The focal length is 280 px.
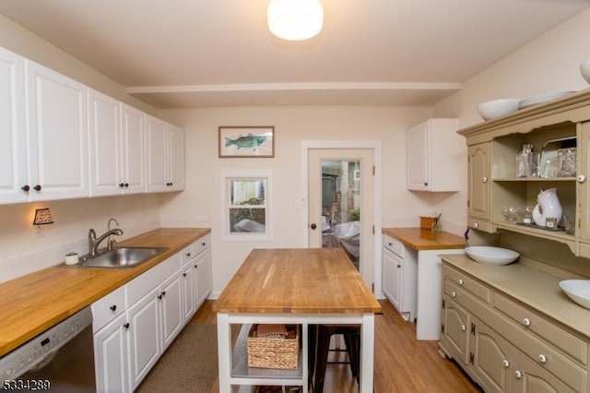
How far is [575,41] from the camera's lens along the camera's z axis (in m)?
1.82

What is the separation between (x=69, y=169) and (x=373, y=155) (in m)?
3.08

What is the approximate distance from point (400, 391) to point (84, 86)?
3.13 metres

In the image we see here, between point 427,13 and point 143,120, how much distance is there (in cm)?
249

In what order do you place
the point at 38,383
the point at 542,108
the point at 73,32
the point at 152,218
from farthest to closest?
the point at 152,218, the point at 73,32, the point at 542,108, the point at 38,383

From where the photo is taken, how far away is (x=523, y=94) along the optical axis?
7.25 feet

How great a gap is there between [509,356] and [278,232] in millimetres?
2529

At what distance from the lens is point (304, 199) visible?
3.60m

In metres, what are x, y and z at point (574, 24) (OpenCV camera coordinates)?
(1.83, -1.13, 1.82)

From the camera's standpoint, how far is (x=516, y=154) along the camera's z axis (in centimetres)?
212

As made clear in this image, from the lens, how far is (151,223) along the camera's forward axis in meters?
3.43

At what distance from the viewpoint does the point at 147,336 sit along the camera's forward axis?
2096mm

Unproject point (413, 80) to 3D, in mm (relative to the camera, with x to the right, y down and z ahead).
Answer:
(1224, -1195, 2865)

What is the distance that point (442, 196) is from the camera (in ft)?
11.0

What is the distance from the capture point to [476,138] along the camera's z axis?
2273 millimetres

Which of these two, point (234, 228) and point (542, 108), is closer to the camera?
point (542, 108)

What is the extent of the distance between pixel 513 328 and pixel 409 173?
7.18 feet

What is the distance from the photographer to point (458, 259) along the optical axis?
7.52ft

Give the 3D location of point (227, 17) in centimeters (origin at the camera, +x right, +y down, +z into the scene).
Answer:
(-44, -116, 180)

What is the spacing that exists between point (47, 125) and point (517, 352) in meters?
3.00

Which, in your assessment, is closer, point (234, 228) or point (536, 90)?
point (536, 90)

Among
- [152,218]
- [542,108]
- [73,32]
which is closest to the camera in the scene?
[542,108]
